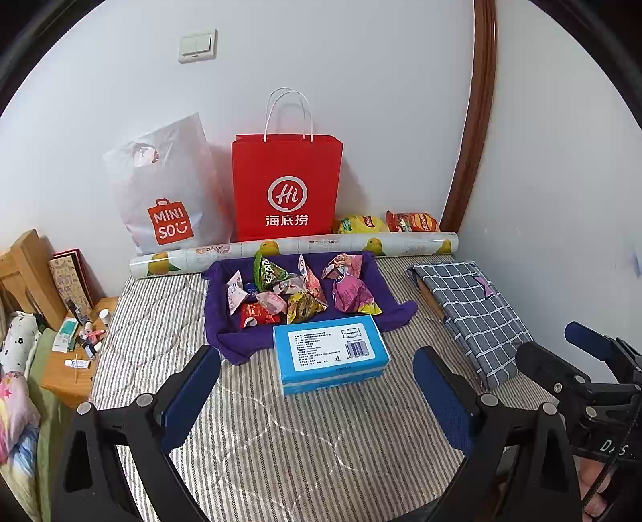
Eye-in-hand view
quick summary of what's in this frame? A gripper camera view of a striped padded surface holding wrapped snacks in a purple holder, a blue box, a folded checked cloth and a long fruit-print roll, with a red bag and a white bag behind.
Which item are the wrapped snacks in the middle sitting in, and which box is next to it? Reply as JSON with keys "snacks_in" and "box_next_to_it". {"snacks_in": "purple holder", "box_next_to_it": "blue box with a white label"}
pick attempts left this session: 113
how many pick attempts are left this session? 113 pick attempts
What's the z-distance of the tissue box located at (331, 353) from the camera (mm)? approx. 325 mm
